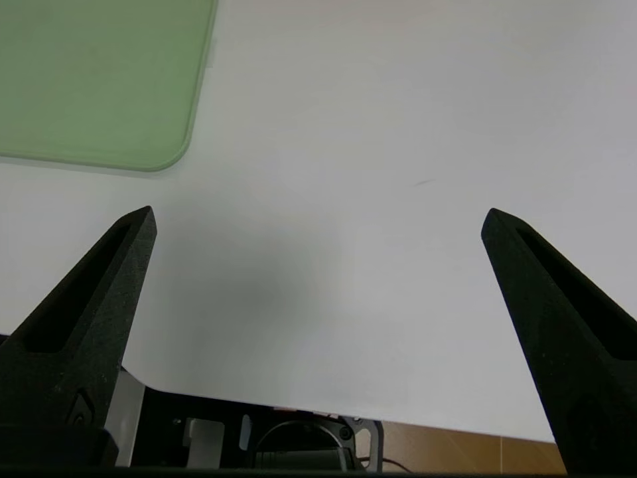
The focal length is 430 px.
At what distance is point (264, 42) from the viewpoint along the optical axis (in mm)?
386

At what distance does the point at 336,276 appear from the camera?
34.0 centimetres

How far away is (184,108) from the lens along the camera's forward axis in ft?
1.193

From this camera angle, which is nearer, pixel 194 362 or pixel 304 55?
pixel 194 362

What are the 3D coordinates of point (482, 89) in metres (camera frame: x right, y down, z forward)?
(0.143, -0.131, 0.391)

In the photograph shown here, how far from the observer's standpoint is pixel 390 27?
0.401m

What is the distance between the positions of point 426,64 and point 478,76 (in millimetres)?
46

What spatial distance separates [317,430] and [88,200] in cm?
25.8

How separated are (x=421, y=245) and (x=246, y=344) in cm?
15.7

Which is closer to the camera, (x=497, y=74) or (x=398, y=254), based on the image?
(x=398, y=254)

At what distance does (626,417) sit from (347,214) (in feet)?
0.945

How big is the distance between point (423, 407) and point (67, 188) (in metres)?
0.329

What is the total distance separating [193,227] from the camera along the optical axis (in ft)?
1.114

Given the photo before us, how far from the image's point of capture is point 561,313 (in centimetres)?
8.7

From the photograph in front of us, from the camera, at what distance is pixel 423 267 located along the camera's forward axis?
34.7 centimetres

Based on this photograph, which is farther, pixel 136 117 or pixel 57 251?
pixel 136 117

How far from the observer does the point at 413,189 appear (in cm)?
36.3

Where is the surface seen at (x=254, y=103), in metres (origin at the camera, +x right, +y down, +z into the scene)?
(-0.056, -0.118, 0.370)

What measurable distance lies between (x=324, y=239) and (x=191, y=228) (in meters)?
0.107

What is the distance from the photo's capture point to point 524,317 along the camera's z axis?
10.2 centimetres

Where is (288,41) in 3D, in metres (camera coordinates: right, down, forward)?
(-0.027, -0.179, 0.389)

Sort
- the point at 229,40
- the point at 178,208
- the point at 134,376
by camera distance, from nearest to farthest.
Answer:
the point at 134,376
the point at 178,208
the point at 229,40

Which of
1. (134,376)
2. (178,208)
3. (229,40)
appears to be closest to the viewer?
(134,376)
